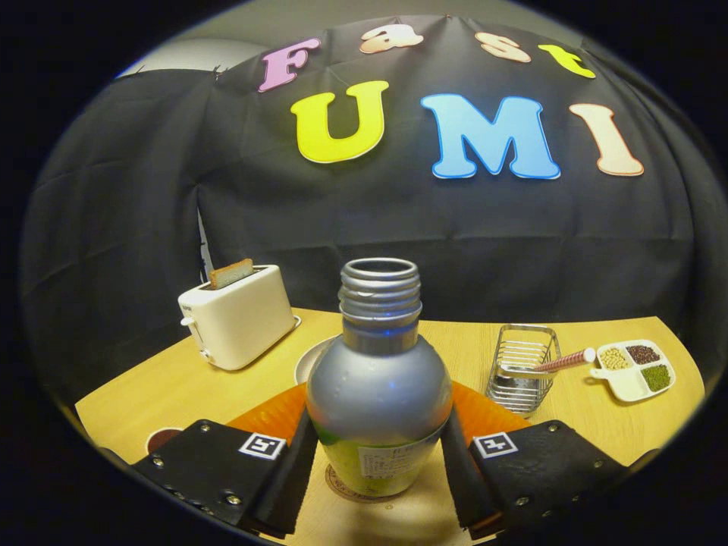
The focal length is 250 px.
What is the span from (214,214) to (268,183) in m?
0.34

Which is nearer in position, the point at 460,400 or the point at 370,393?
the point at 370,393

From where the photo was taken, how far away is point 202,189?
84.8 cm

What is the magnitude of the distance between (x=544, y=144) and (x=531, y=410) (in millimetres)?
623

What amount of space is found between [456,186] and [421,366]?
0.54 meters

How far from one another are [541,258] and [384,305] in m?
0.56

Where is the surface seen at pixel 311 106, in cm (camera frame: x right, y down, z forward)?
(-17.6, -59.0, 58.8)

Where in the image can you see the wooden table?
(157, 386)

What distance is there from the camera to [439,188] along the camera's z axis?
53.1cm

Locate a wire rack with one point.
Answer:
(520, 368)

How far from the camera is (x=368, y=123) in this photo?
546 millimetres

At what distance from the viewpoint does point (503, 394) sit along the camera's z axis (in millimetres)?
208

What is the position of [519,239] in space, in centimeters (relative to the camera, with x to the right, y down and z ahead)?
(35.4, -9.3, 48.5)

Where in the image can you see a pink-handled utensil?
(563,362)

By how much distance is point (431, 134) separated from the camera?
1.643ft

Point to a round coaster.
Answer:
(346, 491)

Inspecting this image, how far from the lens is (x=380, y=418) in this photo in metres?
0.07

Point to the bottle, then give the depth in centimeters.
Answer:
(378, 395), 7.8 centimeters

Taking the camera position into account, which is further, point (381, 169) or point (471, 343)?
point (381, 169)

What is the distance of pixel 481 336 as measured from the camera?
358mm

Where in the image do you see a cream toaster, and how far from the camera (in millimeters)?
(237, 319), 393 millimeters

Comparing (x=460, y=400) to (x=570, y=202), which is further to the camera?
(x=570, y=202)

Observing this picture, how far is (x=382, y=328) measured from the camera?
0.08 meters
